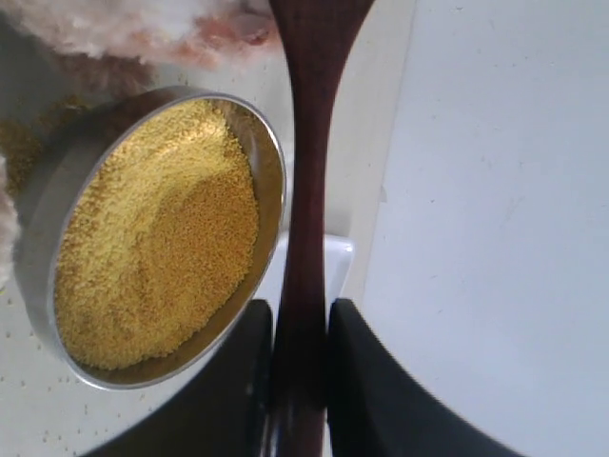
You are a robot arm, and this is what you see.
Robot self-check: advance 15cm in gripper direction; still short of the metal bowl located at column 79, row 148? Return JSON.
=> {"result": false}
can u tell if the metal bowl is left or right of gripper
Return JSON.
=> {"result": "left"}
What up/down adjustment of the end effector, in its own frame, centers it on the wooden spoon? Answer in centimetres. Return JSON. Use signs: + is up.
=> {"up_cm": 7.3}
How far ahead, along the approach direction, is the wooden spoon from the gripper fingers? Answer in centimetres. Return JSON.
=> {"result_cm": 1.1}
What's the lateral misalignment of the wooden spoon relative to the jaws? Answer in centimetres. Return JSON. Positive means right.
=> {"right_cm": 0.4}
Teleop question: on the wrist feed, do I drive up or down to aim at the metal bowl? Return JSON.
=> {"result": "up"}
